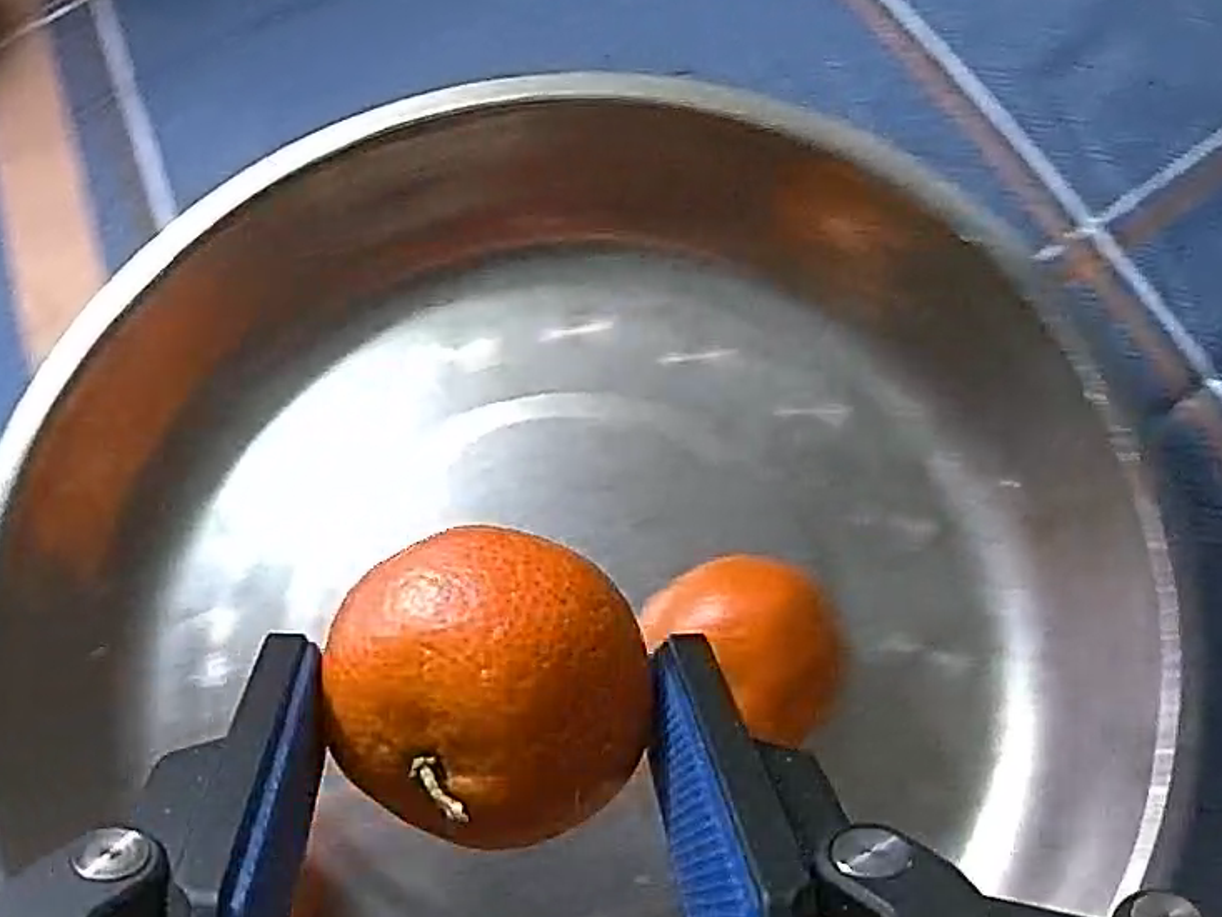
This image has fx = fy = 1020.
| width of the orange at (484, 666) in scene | 3.6 centimeters. |
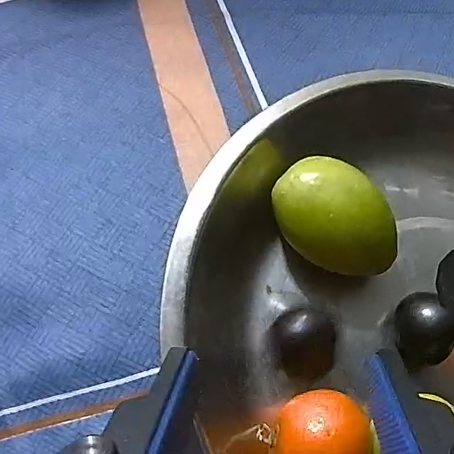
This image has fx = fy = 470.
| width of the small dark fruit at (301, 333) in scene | 2.5 centimeters. |
